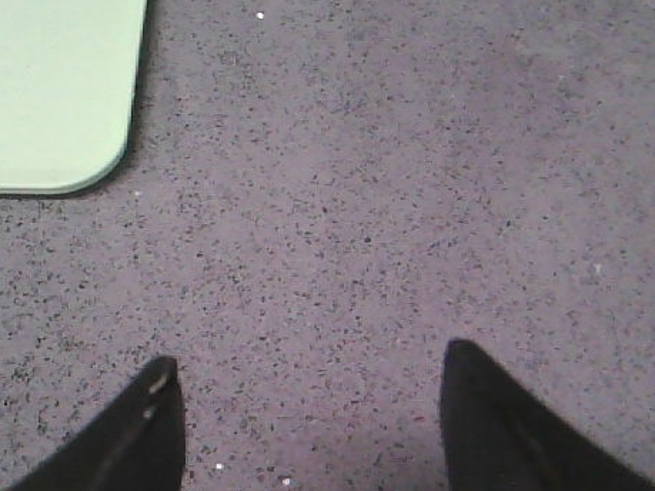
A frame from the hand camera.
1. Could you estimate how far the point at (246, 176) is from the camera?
Approximately 36.1 cm.
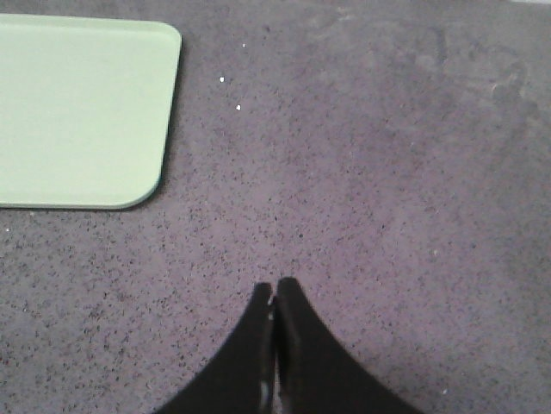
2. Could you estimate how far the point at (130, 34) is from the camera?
Approximately 49.7 cm.
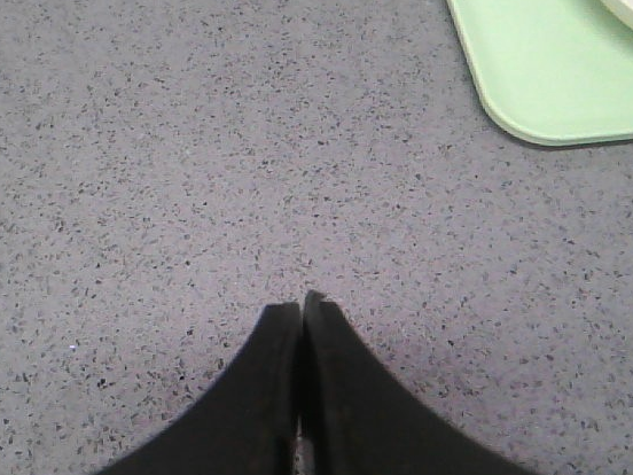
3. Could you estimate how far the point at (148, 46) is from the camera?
Approximately 32.0 cm.
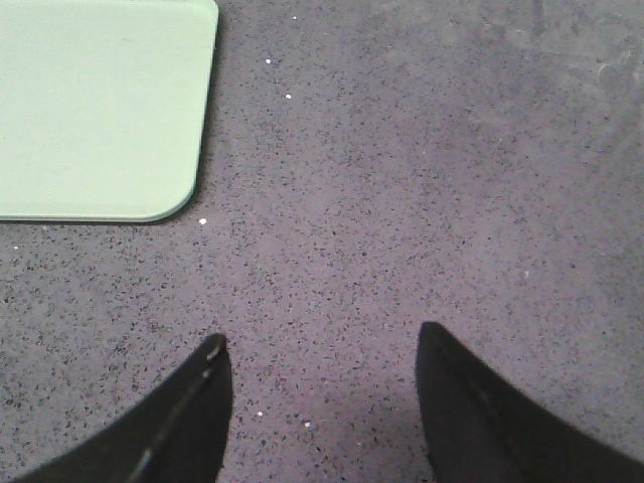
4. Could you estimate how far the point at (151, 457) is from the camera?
Approximately 6.7 cm.
